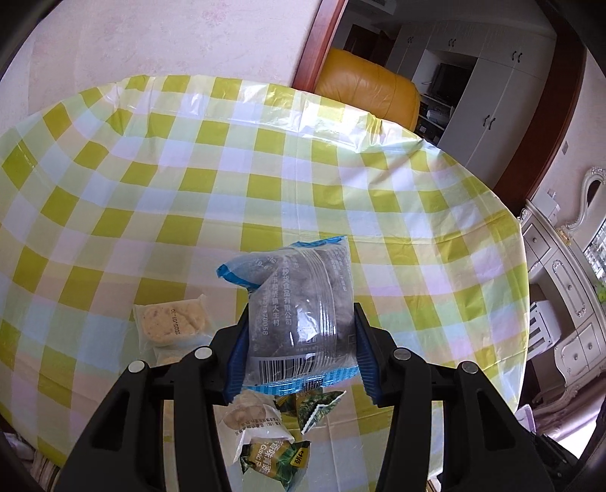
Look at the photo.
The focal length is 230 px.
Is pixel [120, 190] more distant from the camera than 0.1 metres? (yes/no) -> Yes.
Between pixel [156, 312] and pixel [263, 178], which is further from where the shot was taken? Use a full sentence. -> Seen from the camera, of pixel [263, 178] and pixel [156, 312] the further one is pixel [263, 178].
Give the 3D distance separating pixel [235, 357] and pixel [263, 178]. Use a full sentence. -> distance from pixel [235, 357] to pixel [263, 178] is roughly 0.353 metres
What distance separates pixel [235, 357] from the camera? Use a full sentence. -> The depth of pixel [235, 357] is 0.077 metres.
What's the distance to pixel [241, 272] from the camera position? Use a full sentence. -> Seen from the camera, pixel [241, 272] lies at a depth of 0.110 metres.
